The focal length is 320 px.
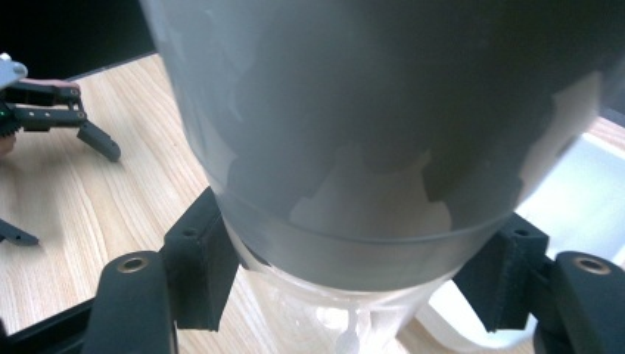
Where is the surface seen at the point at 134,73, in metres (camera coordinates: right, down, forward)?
(-0.227, -0.135, 0.409)

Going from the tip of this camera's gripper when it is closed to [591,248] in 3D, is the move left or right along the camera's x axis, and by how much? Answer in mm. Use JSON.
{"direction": "right", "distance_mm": 213}

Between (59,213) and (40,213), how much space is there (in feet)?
0.055

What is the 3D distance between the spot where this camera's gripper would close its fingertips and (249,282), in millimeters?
154

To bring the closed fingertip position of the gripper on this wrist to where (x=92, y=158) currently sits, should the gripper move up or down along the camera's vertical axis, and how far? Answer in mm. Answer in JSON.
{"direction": "up", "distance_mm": 27}

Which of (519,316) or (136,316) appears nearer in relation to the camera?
(136,316)

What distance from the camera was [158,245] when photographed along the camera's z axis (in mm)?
256

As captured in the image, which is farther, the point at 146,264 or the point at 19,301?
the point at 19,301

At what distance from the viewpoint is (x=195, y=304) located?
0.073 meters

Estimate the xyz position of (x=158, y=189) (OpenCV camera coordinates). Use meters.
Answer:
(-0.140, 0.011, 0.292)

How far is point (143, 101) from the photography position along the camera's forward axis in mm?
373

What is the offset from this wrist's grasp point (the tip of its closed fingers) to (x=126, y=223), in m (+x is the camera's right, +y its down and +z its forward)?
(-0.166, 0.030, 0.158)

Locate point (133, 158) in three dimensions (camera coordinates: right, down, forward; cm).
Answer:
(-17.7, -1.9, 31.7)

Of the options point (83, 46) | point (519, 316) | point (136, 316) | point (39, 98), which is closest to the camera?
point (136, 316)

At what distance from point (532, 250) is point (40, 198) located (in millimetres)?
364

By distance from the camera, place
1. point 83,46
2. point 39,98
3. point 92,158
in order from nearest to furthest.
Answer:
point 39,98 < point 92,158 < point 83,46

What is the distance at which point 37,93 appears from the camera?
0.876ft

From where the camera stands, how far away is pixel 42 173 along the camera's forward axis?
1.001 feet

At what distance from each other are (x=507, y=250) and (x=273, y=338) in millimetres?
184

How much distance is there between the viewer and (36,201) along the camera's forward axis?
0.932 ft

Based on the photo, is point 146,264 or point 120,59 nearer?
point 146,264

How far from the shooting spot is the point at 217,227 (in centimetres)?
7.8

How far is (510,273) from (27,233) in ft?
1.013

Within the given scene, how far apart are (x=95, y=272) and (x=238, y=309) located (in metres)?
0.117

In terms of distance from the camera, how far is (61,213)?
277 millimetres

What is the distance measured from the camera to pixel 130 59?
0.446 metres

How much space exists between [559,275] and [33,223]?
35.4cm
